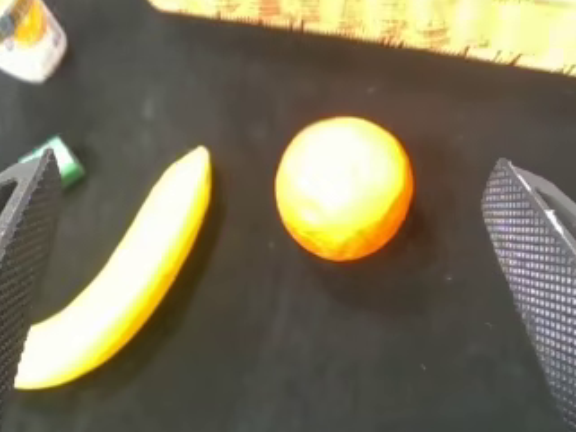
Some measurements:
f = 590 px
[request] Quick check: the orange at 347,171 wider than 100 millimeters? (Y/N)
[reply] N.
